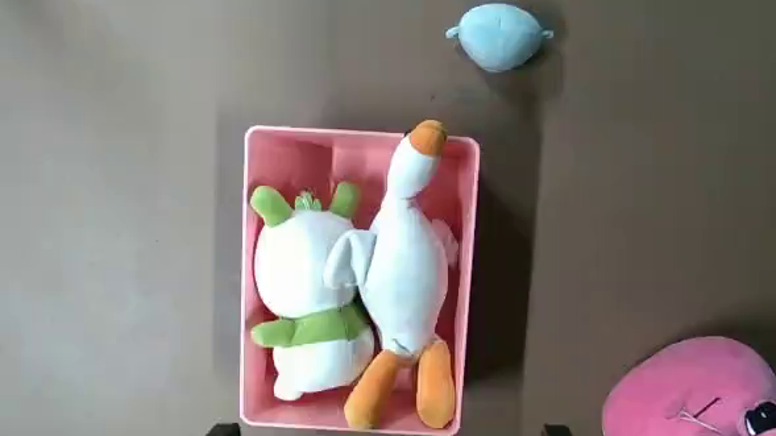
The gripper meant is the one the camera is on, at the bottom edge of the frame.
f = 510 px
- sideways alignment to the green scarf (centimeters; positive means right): -7.8
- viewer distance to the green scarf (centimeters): 55.0
